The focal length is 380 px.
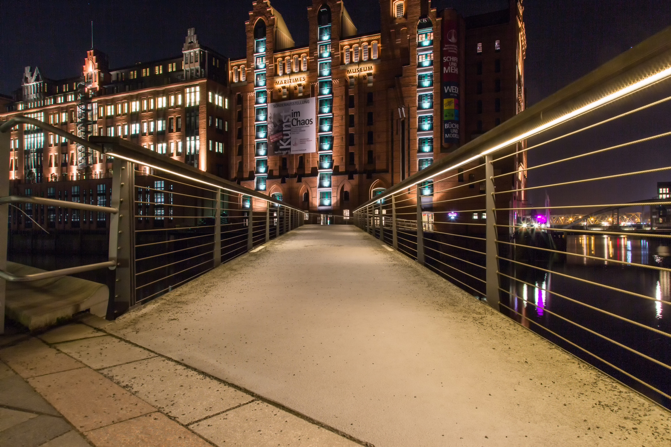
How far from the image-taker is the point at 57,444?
1.49 metres

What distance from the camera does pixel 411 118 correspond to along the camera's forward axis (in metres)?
45.8

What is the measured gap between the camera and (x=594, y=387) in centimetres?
200

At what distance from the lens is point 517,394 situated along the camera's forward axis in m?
1.96

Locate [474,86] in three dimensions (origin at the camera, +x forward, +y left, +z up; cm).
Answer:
(4788, -1764, 1743)

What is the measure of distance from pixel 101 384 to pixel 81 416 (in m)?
0.32

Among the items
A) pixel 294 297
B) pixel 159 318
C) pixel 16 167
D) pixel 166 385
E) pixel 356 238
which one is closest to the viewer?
pixel 166 385

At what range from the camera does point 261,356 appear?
8.11 feet

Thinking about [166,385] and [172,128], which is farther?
[172,128]

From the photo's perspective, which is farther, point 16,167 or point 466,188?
point 16,167

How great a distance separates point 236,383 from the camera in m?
2.10

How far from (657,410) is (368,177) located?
153ft

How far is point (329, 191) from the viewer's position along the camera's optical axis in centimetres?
4912

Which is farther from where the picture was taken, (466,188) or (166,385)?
(466,188)

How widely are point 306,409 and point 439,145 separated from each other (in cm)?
4554

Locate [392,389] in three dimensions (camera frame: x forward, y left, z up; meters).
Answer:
(2.04, -0.31, -0.90)

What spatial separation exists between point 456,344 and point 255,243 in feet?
24.8

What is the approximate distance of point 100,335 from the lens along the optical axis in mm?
2709

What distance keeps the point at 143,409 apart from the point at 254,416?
0.54 metres

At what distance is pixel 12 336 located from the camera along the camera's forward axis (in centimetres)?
250

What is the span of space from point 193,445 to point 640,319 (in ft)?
88.0

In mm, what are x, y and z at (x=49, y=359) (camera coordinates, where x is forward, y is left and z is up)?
(2240, 1704, -808)

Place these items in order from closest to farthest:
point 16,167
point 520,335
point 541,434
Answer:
point 541,434 → point 520,335 → point 16,167
